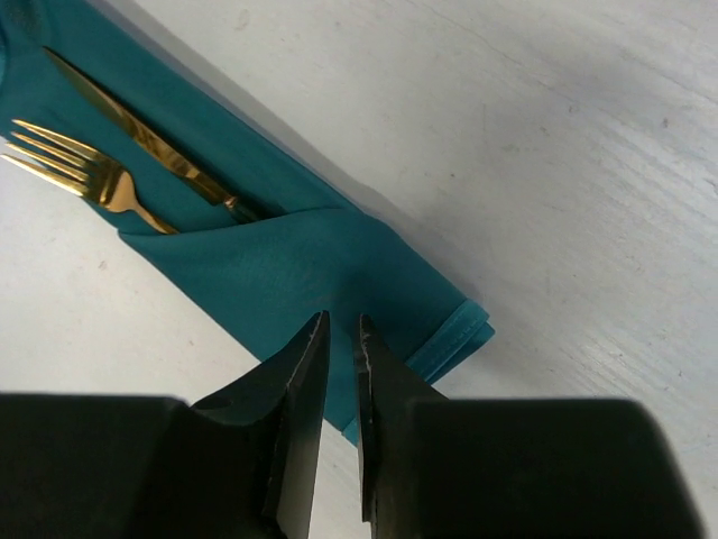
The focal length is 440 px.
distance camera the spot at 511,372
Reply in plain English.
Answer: The camera is 16.4 centimeters from the spot at 511,372.
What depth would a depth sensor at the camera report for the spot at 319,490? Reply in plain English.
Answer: Roughly 22.5 centimeters from the viewpoint.
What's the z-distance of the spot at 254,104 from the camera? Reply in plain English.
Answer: About 17.2 centimeters.
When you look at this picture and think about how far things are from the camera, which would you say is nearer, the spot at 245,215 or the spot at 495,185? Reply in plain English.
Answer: The spot at 495,185 is in front.
